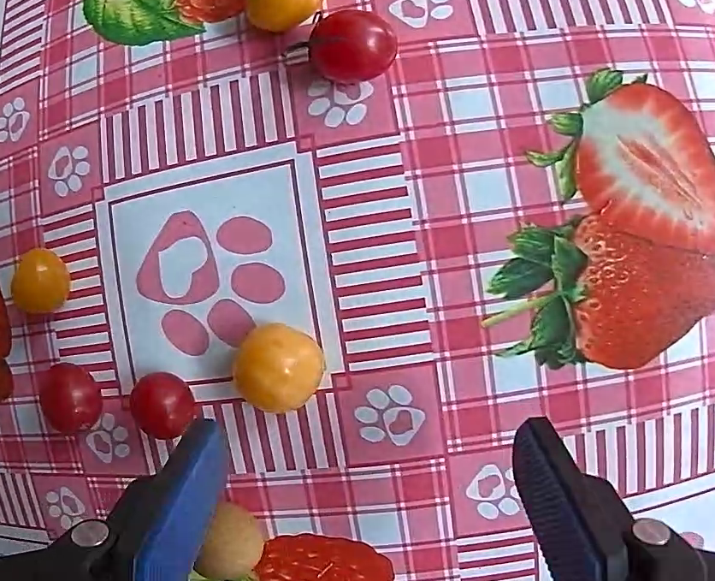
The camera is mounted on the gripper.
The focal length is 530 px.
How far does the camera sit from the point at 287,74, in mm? 153
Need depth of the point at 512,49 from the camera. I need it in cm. 14.4
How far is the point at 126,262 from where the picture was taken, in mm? 161
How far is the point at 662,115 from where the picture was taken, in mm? 137
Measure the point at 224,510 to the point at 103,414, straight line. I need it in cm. 5.6
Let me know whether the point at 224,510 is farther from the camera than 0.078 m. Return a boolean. true
